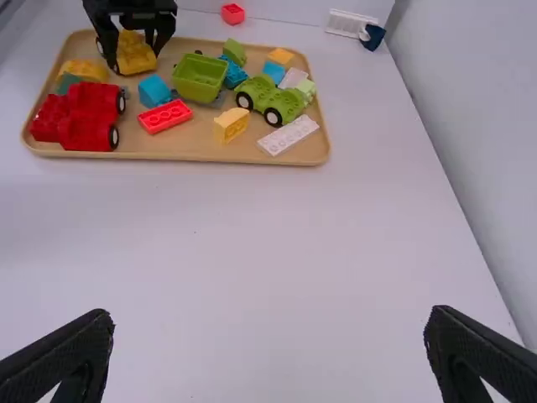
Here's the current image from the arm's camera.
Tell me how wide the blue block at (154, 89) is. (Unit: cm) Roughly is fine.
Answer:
Best guess: 4 centimeters.
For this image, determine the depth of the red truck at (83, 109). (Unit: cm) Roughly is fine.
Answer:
39 centimeters, roughly.
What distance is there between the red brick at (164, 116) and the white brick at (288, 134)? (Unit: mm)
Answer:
Around 166 millimeters.
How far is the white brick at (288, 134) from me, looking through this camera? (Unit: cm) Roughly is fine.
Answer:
I'd say 45 centimeters.
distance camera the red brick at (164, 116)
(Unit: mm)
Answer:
435 millimeters from the camera.
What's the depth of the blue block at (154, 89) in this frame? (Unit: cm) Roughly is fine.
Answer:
Looks like 43 centimeters.
